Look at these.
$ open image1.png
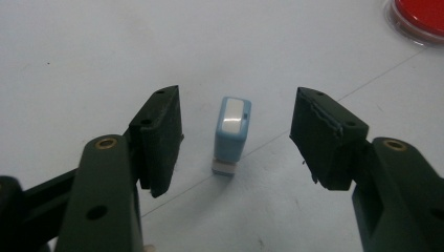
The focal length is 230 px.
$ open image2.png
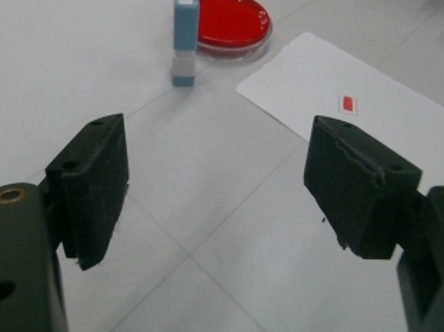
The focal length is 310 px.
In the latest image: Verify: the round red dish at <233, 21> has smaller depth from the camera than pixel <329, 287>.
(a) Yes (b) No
(b) No

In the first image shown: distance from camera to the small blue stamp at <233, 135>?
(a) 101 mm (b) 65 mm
(a) 101 mm

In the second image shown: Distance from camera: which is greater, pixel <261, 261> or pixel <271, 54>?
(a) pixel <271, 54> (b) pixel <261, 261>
(a) pixel <271, 54>

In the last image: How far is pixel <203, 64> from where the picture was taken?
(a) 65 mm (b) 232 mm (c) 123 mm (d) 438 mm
(b) 232 mm

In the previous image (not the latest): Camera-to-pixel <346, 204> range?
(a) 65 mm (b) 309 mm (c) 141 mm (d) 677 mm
(c) 141 mm

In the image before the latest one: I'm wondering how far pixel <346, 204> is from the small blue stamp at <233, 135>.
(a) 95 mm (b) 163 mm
(a) 95 mm

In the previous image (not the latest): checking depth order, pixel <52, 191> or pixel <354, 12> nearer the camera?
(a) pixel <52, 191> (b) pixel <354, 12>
(a) pixel <52, 191>

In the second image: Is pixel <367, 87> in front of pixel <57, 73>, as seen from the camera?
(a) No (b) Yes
(a) No

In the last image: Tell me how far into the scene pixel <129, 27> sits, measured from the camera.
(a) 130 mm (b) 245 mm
(b) 245 mm

